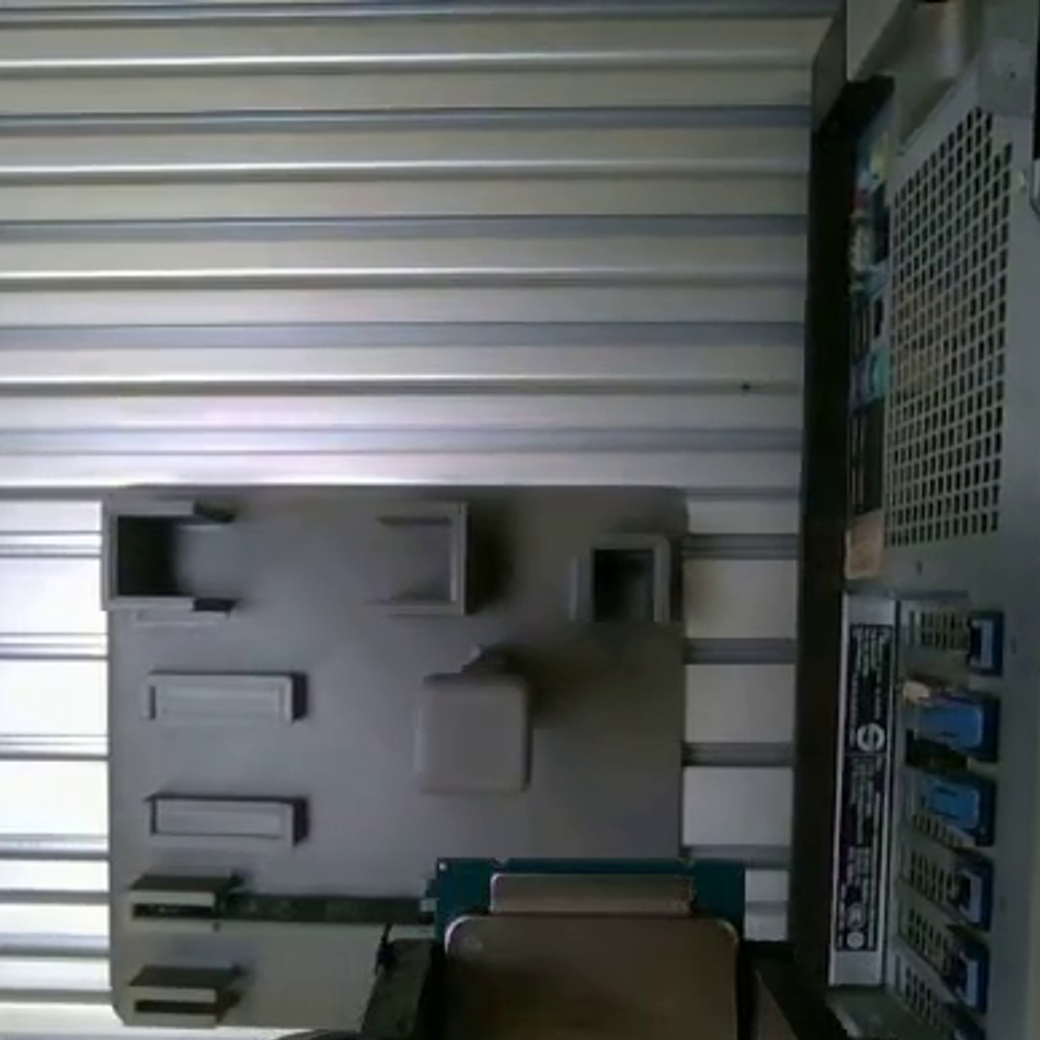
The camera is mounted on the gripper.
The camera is 0.40 m above the table.
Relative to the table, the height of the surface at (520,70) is 0.00 m.
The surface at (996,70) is 0.15 m above the table.
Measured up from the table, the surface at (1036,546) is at 0.16 m.
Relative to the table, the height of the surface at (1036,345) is 0.16 m.
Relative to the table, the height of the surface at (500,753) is 0.14 m.
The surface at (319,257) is 0.00 m above the table.
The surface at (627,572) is 0.02 m above the table.
